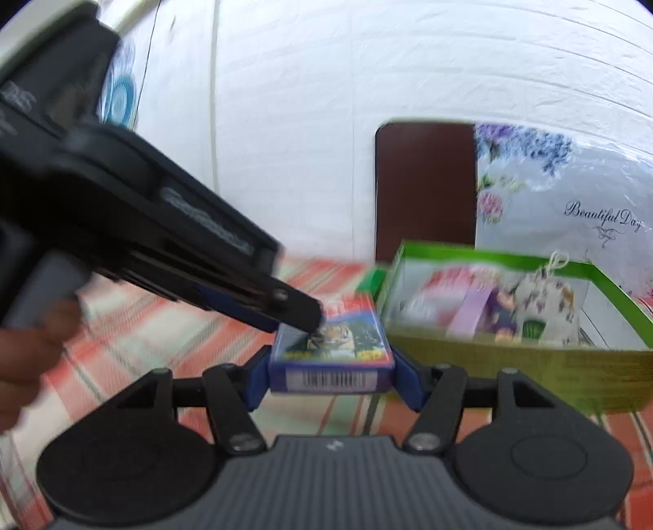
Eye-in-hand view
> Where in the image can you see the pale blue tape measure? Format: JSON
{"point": null}
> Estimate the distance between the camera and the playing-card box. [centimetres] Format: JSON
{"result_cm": 11.9}
